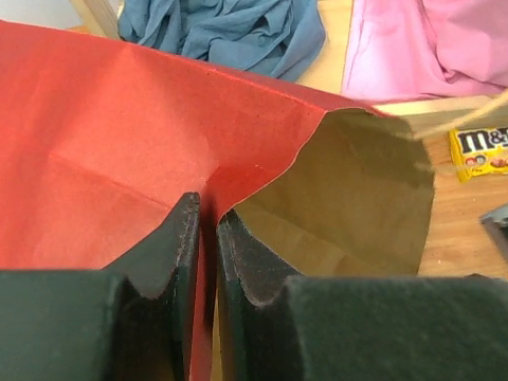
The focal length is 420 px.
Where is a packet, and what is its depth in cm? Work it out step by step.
Position in the image: (482, 151)
Opposite edges: (493, 128), (497, 173)
Span in the image = sqrt((497 - 493)**2 + (173 - 128)**2) = 45 px
Actual span ~ 5.1 cm
Distance from the camera = focal length * actual span / span in the image = 420 * 5.1 / 45 = 47.6 cm
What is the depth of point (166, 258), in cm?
8.9
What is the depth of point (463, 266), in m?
0.43
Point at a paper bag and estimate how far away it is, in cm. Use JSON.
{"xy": [44, 144], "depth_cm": 19.5}
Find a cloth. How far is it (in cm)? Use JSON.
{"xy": [233, 4], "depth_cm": 49.3}
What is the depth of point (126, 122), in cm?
18.4
